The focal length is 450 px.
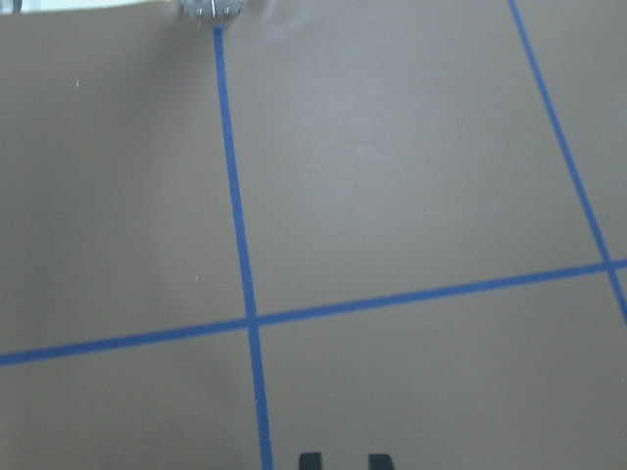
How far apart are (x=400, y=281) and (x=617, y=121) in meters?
0.328

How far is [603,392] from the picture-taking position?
431 millimetres

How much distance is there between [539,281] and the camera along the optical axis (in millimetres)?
459

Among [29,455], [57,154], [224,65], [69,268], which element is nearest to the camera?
[29,455]

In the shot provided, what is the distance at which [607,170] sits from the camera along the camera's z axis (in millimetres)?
504

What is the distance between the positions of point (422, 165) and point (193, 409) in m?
0.331

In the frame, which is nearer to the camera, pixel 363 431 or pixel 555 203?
pixel 363 431

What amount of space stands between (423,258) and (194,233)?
0.229m

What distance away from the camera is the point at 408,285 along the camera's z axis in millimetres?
446

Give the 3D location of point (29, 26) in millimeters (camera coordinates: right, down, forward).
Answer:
(-317, -235, 504)

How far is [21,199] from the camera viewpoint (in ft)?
1.461

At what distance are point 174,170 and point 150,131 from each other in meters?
0.053

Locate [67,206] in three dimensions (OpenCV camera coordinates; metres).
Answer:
(-0.242, -0.030, 0.447)

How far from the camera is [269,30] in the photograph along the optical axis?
20.70 inches

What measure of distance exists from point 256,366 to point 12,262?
9.82 inches

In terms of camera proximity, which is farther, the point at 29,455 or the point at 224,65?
the point at 224,65

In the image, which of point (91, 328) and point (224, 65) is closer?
point (91, 328)

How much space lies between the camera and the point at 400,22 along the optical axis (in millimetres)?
547

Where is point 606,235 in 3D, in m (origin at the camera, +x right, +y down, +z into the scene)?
(0.311, -0.002, 0.481)

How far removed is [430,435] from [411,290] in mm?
131

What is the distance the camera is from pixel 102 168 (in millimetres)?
460

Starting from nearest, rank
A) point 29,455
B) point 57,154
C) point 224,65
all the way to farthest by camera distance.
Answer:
point 29,455 → point 57,154 → point 224,65

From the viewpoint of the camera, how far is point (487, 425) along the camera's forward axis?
414mm
